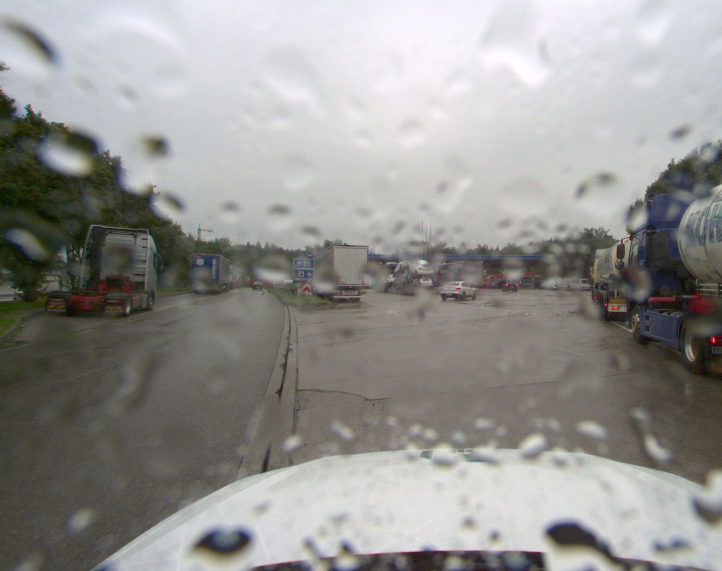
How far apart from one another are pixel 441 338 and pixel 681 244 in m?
5.93

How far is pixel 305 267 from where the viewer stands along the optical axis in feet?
115

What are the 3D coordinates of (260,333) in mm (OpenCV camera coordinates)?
(-2721, 1346, 13660)

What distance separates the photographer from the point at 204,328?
49.3 metres

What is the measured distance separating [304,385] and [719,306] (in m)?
7.59

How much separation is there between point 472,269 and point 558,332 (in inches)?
1670

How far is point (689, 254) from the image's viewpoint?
23.3ft

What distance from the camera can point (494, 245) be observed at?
5295 centimetres

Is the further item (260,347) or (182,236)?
(182,236)

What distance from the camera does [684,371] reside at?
630 centimetres

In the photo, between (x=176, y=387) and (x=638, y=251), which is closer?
(x=176, y=387)

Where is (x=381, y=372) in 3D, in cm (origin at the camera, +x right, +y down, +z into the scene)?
(39, 141, 745)

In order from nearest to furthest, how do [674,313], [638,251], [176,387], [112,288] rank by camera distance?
[176,387]
[674,313]
[638,251]
[112,288]

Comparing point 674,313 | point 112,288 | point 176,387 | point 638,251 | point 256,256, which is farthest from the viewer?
point 256,256

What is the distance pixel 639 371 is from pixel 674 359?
0.59 metres

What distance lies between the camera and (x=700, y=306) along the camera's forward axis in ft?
24.4

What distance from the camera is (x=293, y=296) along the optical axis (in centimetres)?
3293

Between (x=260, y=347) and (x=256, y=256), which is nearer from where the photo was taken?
(x=260, y=347)

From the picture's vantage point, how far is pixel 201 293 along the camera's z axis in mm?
49453

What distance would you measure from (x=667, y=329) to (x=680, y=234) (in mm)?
1807

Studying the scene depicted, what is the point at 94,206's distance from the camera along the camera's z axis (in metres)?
27.4

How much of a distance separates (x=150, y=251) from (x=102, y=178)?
227 inches

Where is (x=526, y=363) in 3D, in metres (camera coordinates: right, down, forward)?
(3.08, 1.44, 7.84)
